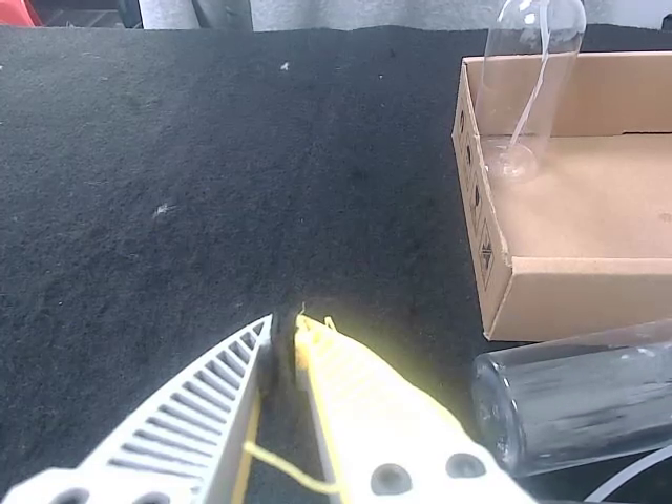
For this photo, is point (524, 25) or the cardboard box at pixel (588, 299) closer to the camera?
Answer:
The cardboard box at pixel (588, 299).
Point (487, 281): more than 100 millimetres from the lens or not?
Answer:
Yep.
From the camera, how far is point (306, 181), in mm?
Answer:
About 295 millimetres.
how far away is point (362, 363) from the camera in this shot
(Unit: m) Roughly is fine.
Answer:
About 0.11 metres.
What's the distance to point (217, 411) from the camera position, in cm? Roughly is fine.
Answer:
About 9 centimetres.
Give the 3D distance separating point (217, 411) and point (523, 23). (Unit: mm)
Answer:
About 229 millimetres.
